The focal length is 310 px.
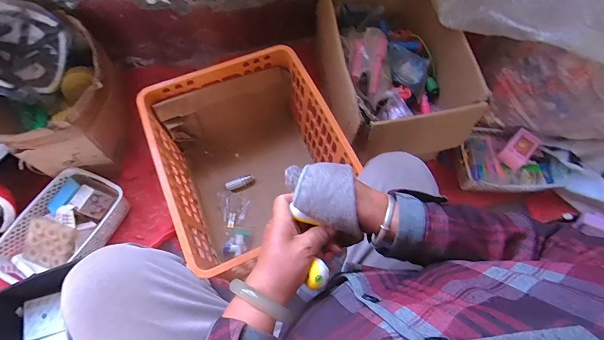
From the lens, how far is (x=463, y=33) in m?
0.807

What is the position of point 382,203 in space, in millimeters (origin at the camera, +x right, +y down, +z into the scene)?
(89, 37, 339)

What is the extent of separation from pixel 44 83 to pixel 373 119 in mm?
885

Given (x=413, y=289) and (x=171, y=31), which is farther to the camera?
(x=171, y=31)

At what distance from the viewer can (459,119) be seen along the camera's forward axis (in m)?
0.737

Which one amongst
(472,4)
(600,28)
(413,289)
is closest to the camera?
(413,289)

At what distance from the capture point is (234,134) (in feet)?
3.252

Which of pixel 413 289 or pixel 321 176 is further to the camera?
pixel 321 176

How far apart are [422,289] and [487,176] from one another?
0.729 metres

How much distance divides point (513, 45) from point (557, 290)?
2.549ft

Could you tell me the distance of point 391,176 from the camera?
511 millimetres

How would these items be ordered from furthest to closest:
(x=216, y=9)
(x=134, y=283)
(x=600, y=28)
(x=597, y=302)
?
(x=216, y=9), (x=600, y=28), (x=134, y=283), (x=597, y=302)

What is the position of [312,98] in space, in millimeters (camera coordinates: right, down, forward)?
(25, -178, 761)

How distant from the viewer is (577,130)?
773mm

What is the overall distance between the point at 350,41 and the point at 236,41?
1.588 feet

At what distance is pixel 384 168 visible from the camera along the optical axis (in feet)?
1.734

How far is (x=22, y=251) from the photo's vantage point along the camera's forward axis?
31.94 inches

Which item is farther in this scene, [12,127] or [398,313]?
[12,127]

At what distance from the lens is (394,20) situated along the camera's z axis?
1.055m

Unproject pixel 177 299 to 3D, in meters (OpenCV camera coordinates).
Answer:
(-0.165, 0.170, 0.411)

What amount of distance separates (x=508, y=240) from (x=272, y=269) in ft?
0.832

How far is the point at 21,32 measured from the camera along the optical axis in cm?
78.8

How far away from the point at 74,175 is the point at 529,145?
1299 mm
